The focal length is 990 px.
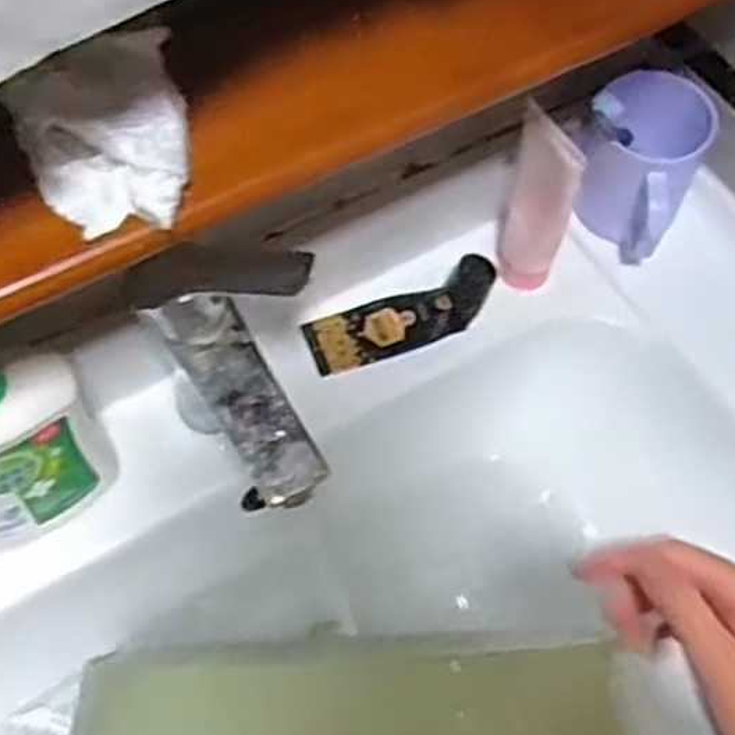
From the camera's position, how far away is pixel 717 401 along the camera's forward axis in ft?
2.26

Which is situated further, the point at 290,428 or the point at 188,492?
the point at 188,492

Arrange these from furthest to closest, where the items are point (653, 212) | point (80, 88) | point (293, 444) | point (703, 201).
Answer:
point (703, 201), point (653, 212), point (293, 444), point (80, 88)

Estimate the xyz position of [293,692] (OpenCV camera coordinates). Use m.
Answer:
(-0.028, 0.123, 0.383)

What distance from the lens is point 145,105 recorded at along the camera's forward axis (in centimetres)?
40.3

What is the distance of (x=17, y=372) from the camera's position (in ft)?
1.83

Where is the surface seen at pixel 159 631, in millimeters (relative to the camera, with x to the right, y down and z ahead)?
(-154, 195, 752)

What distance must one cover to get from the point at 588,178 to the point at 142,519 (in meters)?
0.41

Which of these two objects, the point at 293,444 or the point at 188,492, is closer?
the point at 293,444

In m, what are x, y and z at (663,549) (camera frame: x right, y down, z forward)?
(0.130, 0.079, 0.433)

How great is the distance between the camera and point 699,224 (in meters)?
0.73

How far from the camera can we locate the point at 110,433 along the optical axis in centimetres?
67.8

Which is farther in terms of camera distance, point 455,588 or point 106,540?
point 455,588

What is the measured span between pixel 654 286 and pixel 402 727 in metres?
0.44

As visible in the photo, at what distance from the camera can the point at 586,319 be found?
75.0cm

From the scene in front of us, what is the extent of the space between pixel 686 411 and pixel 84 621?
45.7 cm

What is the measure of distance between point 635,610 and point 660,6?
0.985 ft

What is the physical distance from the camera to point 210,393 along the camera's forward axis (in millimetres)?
554

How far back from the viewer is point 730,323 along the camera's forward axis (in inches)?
27.77

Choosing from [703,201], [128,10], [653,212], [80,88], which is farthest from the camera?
[703,201]

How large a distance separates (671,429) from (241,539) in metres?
0.34

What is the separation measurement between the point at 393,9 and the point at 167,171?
0.555ft

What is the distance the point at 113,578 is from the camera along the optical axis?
73.2 cm
